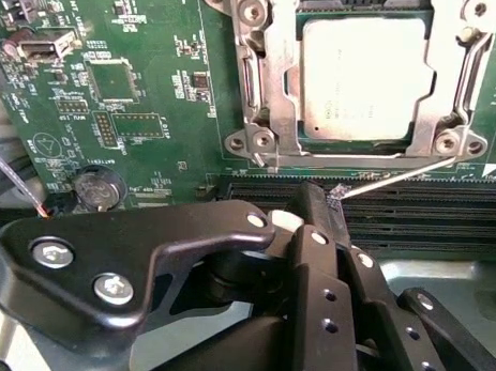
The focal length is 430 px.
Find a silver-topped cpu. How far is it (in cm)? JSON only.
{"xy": [367, 75], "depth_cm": 14.2}
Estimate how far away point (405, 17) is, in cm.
13.0
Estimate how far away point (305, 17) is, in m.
0.134
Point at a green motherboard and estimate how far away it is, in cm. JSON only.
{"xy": [132, 110], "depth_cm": 16.9}
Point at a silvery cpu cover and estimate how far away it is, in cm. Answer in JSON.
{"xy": [280, 81], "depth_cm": 14.8}
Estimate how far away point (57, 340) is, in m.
0.069
